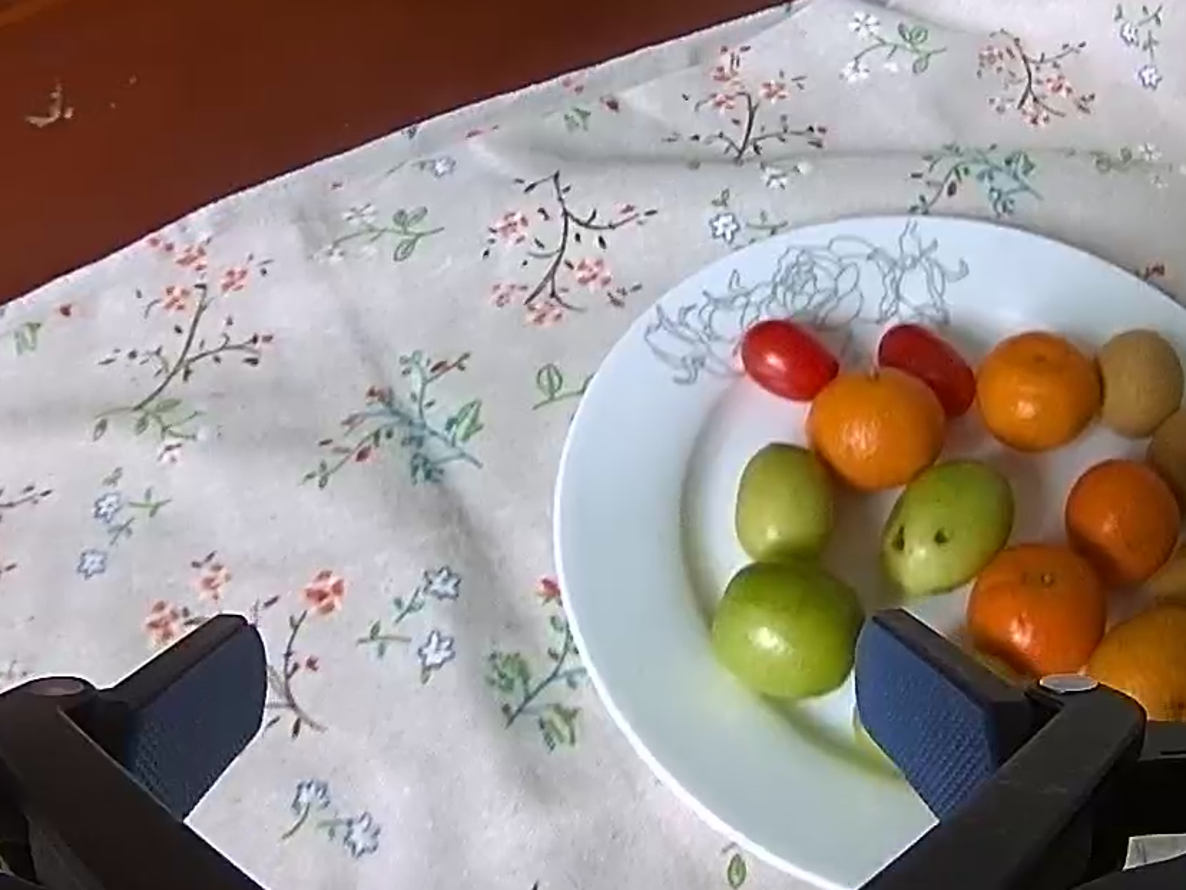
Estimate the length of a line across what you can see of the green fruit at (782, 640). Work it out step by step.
True span ≈ 3.0 cm
Endpoints: (770, 697), (799, 563)
Span in pixels = √((799 - 770)² + (697 - 563)²) = 137 px
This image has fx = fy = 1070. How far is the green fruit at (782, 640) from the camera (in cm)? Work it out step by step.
Depth = focal length × true span / span in pixels = 1070 × 3.0 / 137 = 23.4 cm
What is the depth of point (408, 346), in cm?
31.6
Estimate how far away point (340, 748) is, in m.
0.24
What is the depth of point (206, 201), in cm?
34.8
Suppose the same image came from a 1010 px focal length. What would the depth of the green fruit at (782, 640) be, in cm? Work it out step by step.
Depth = focal length × true span / span in pixels = 1010 × 3.0 / 137 = 22.1 cm
